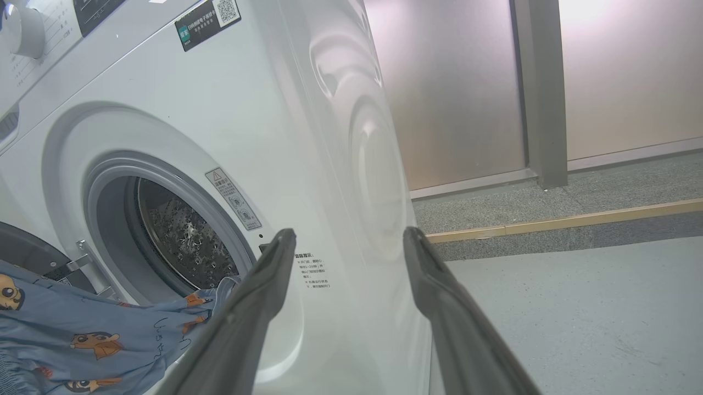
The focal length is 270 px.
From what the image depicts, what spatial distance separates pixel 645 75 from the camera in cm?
86.4

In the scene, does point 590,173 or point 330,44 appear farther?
point 590,173

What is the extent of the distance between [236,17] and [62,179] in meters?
0.431

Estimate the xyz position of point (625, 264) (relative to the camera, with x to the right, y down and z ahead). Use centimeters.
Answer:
(76.7, 19.0, 71.7)

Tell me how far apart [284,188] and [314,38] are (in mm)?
177

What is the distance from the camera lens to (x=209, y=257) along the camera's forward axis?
54.2 cm

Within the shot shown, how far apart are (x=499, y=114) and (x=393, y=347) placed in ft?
3.155

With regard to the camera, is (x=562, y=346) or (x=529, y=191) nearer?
(x=562, y=346)

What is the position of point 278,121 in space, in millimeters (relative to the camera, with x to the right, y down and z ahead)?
(-65, -67, 245)

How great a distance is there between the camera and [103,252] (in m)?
0.460

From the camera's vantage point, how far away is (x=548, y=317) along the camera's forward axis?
0.651 metres

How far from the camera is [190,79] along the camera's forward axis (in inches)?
10.01

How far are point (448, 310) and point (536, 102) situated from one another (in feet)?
3.583

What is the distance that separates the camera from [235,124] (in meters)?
0.259

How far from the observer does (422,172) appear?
117.1 centimetres

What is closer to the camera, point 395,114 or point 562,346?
point 562,346

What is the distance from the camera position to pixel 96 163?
0.373 metres
